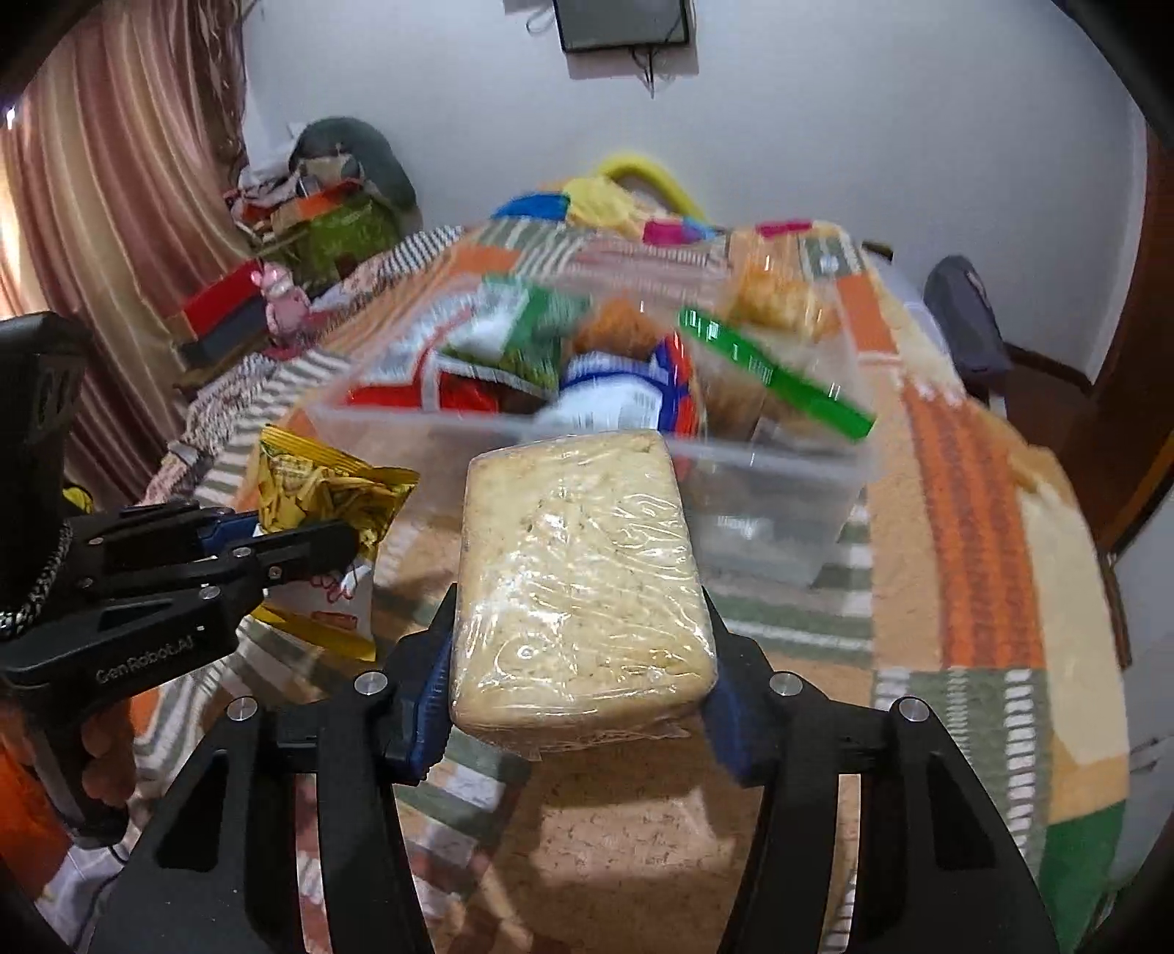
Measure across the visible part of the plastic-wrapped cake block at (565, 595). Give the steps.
Actual size: about 5.2 cm
Edges: (457, 613), (697, 575)
Apparent size = sqrt((697 - 457)^2 + (613 - 575)^2) = 243 px
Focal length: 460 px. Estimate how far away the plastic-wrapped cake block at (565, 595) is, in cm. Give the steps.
Distance = focal length * actual size / apparent size = 460 * 5.2 / 243 = 9.8 cm
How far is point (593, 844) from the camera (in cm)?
11.4
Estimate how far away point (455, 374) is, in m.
0.194
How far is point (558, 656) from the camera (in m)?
0.083
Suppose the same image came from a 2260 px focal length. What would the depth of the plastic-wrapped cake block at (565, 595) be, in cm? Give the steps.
Distance = focal length * actual size / apparent size = 2260 * 5.2 / 243 = 48.4 cm
